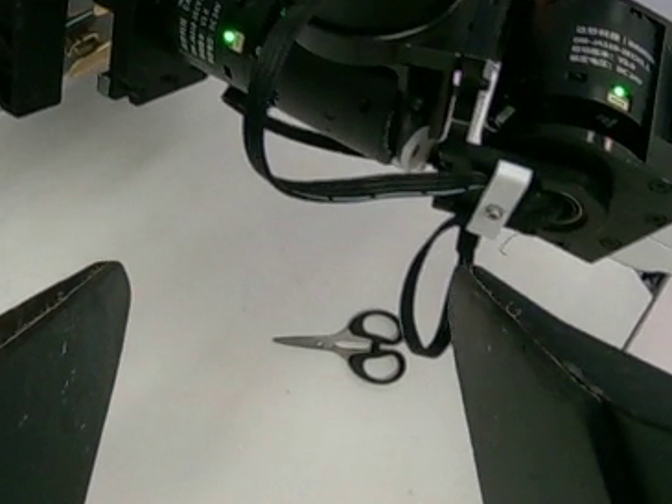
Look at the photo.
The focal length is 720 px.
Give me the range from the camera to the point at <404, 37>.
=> About 20.6 centimeters from the camera.
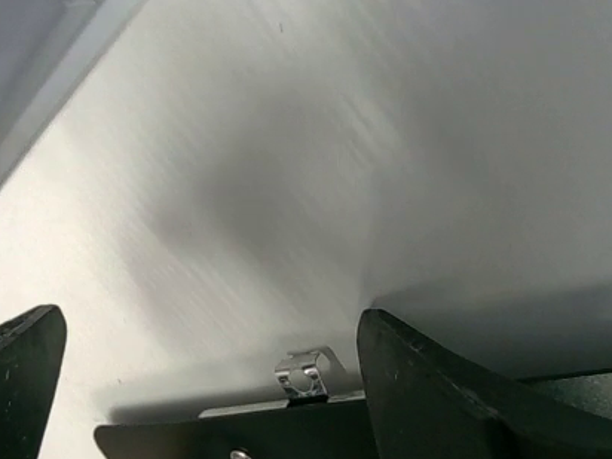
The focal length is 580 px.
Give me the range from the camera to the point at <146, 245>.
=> About 17.0 centimeters from the camera.
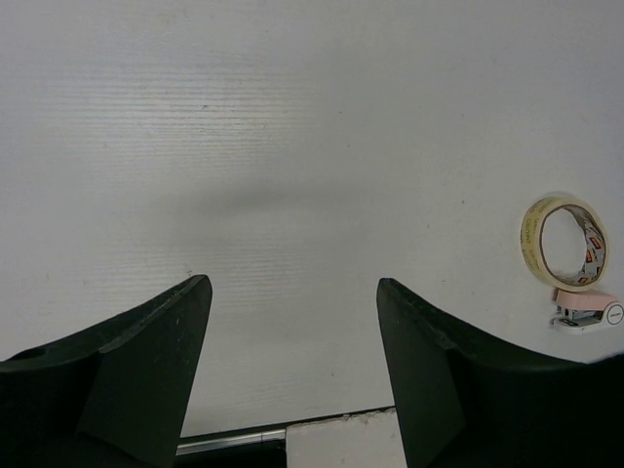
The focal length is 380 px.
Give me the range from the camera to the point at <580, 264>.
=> About 38.1 centimeters from the camera.
